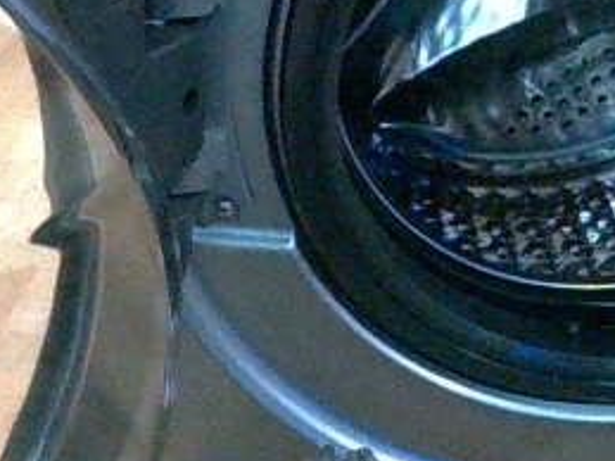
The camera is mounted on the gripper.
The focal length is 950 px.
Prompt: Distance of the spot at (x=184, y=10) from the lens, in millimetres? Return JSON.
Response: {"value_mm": 393}

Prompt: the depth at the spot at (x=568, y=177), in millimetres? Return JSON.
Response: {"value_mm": 904}

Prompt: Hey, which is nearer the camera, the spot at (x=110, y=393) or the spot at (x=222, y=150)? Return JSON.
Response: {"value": "spot at (x=110, y=393)"}

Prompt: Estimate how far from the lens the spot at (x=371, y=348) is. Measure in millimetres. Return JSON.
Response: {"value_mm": 520}

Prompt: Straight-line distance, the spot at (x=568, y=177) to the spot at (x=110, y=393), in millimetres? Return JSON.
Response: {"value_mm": 666}

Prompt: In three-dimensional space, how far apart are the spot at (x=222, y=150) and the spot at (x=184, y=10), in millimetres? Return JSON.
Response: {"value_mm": 81}

